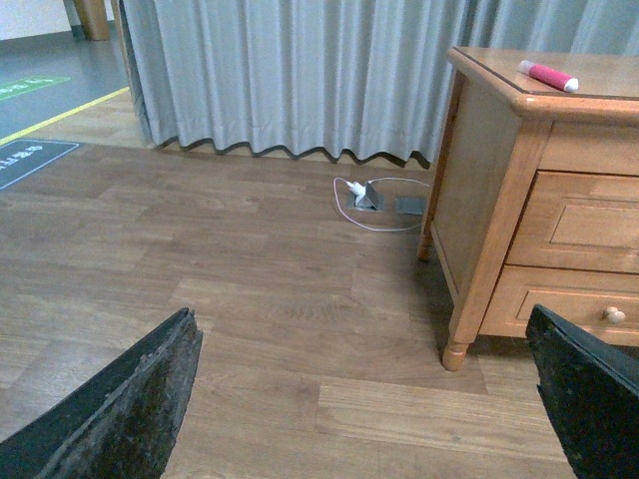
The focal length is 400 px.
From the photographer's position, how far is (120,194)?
4.226 ft

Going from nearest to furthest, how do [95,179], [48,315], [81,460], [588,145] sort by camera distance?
[81,460] < [588,145] < [48,315] < [95,179]

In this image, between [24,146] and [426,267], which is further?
[24,146]

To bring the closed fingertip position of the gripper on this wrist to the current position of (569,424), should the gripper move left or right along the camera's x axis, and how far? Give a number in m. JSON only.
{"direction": "right", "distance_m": 0.043}

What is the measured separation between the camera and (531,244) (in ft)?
1.868

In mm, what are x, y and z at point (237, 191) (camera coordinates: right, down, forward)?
(-275, -182, 1339)

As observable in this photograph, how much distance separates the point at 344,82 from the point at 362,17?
21.4cm

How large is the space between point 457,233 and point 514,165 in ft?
0.849

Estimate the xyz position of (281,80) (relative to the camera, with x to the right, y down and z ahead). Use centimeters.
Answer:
(-13.9, -60.5, 145.5)

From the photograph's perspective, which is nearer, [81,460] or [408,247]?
[81,460]

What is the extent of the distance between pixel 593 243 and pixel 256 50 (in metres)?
1.240

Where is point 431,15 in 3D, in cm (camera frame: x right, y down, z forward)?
(37.3, -75.9, 130.4)

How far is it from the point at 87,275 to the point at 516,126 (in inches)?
37.58

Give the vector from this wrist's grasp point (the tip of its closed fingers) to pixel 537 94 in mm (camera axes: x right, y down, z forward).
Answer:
(241, -192, 351)

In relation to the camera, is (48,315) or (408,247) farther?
(408,247)

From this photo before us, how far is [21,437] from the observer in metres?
0.060

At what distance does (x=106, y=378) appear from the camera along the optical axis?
72mm

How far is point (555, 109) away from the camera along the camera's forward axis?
45.0 centimetres

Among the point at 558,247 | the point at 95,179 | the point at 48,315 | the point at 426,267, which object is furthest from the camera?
the point at 95,179

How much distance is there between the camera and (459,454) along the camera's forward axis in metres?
0.616

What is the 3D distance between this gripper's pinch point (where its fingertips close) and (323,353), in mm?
710

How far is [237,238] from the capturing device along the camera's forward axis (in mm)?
1111

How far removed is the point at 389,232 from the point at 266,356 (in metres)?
0.564

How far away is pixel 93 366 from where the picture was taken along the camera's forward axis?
0.740 metres

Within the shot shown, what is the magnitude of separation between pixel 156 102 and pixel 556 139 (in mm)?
1440

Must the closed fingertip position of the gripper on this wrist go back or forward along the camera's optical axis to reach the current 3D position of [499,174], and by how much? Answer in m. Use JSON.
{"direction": "forward", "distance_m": 0.430}

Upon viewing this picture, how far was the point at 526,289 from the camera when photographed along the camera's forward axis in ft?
2.023
